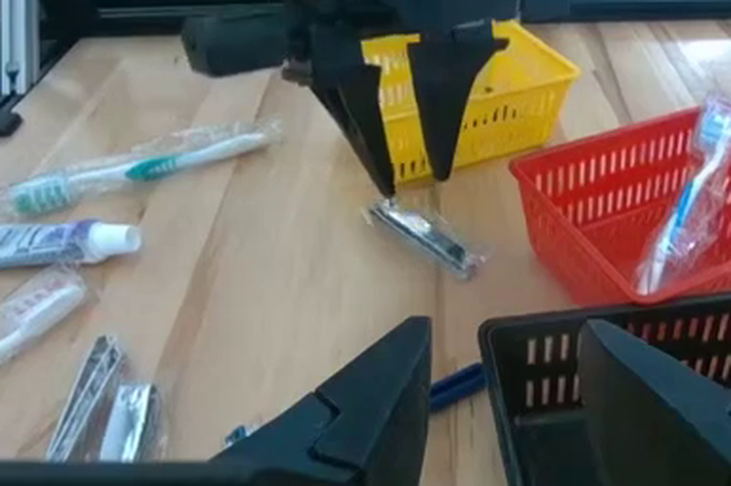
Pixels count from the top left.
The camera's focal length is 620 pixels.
Find which of the white toothpaste tube at (82,242) and the toothbrush at (44,194) is closer to the robot's fingertips.
Answer:
white toothpaste tube
